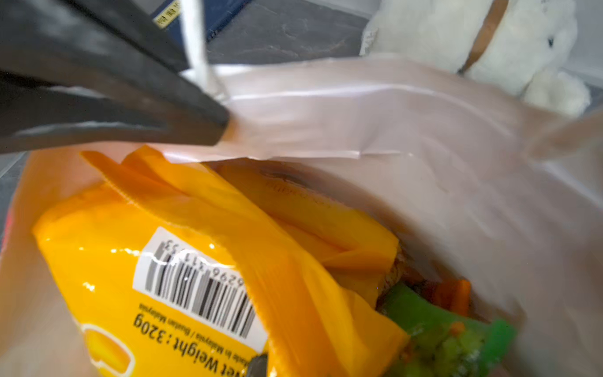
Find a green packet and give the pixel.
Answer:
(443, 352)

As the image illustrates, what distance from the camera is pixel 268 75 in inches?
2.92

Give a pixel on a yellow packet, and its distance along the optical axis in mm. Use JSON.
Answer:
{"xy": [154, 223], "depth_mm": 96}

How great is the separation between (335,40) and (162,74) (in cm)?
47.3

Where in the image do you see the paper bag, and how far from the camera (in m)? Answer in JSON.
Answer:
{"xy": [375, 104], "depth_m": 0.078}

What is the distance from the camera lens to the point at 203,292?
9.2 centimetres

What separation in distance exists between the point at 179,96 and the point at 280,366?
6.5 cm

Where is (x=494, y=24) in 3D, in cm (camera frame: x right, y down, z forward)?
(21.7, -17.3, 36.7)

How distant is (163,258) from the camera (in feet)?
0.307

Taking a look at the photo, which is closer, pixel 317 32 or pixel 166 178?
pixel 166 178

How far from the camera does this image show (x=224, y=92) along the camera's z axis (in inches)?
3.01

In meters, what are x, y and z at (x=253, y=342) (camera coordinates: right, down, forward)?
(-0.015, 0.045, 0.089)

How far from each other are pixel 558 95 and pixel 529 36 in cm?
6.8

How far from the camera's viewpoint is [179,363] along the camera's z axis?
0.098 m

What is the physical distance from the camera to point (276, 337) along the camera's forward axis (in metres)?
0.071

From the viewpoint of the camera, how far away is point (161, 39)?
6.8 centimetres

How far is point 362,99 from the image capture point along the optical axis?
77 mm

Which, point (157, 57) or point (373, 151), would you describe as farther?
point (373, 151)

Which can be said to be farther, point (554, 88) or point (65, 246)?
point (554, 88)
